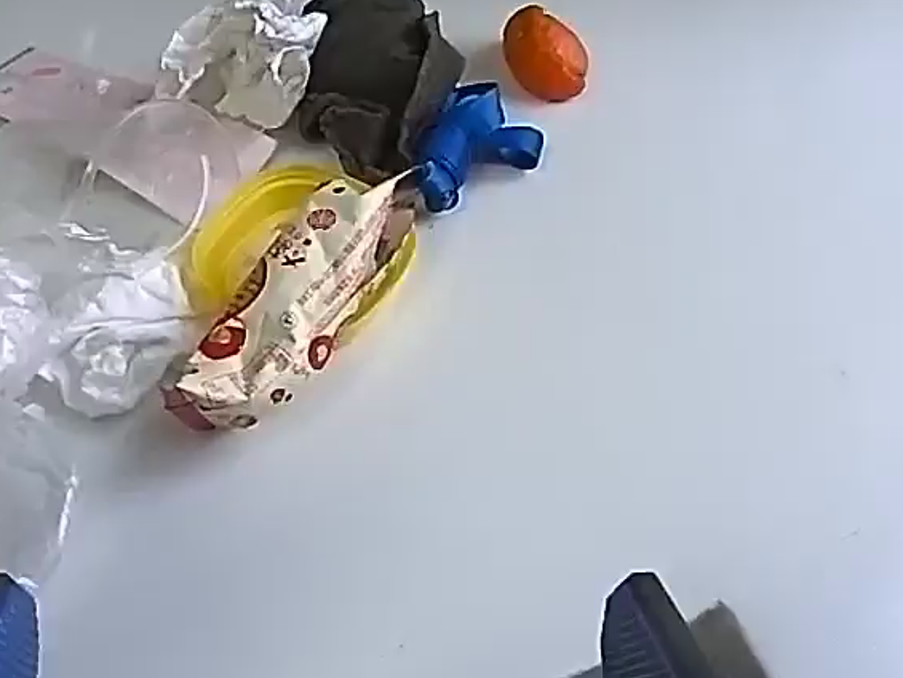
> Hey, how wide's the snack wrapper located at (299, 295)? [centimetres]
3.7 cm
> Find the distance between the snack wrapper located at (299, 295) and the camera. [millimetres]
318 mm
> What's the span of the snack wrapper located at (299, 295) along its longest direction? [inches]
4.0 in
